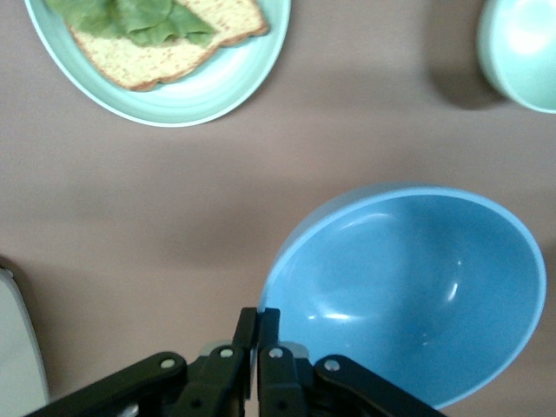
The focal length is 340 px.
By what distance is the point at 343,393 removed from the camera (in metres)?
0.10

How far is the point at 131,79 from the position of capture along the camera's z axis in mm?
278

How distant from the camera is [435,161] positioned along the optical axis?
336 mm

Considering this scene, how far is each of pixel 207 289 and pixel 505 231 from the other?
311 mm

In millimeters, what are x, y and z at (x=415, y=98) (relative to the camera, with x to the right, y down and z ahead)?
(126, -106, 312)

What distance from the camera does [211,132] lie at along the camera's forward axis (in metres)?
0.32

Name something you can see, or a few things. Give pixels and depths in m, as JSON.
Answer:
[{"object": "blue bowl", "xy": [408, 286], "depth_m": 0.196}]

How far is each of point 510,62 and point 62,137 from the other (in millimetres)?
409

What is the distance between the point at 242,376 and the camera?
0.391 ft

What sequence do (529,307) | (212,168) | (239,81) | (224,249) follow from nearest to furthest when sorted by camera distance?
(529,307) < (239,81) < (212,168) < (224,249)

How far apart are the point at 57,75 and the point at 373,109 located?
0.940ft

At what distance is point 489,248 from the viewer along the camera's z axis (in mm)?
162

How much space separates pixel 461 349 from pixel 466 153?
223 mm

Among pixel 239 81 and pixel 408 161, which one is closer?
pixel 239 81

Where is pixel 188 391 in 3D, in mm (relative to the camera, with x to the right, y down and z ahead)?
(-25, 49, 91)

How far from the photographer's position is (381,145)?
0.33 meters

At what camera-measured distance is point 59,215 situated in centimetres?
34.5

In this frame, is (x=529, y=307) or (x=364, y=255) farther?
(x=364, y=255)
